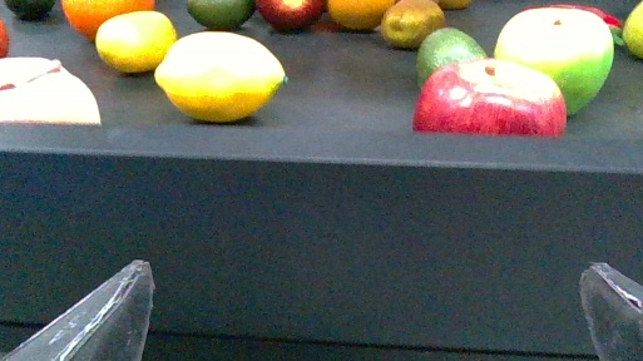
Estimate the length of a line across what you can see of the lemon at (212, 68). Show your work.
Actual size: about 7.7 cm
Opposite edges: (182, 37), (256, 112)
Size in pixels = sqrt((256 - 182)^2 + (112 - 37)^2) = 105 px
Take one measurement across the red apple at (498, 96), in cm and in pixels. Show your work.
Actual size: about 7.8 cm
Opposite edges: (421, 94), (563, 98)
Size in pixels = sqrt((563 - 421)^2 + (98 - 94)^2) = 142 px
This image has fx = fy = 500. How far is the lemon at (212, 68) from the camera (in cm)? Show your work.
Distance from the camera = focal length * actual size / size in pixels = 500 * 7.7 / 105 = 36.7 cm
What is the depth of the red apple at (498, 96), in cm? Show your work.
Distance from the camera = focal length * actual size / size in pixels = 500 * 7.8 / 142 = 27.5 cm
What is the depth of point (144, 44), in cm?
44.4
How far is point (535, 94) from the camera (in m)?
0.263
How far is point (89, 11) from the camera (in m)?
0.519
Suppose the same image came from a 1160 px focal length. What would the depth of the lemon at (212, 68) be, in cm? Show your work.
Distance from the camera = focal length * actual size / size in pixels = 1160 * 7.7 / 105 = 85.1 cm
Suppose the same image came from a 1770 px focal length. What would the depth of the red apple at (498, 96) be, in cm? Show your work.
Distance from the camera = focal length * actual size / size in pixels = 1770 * 7.8 / 142 = 97.2 cm
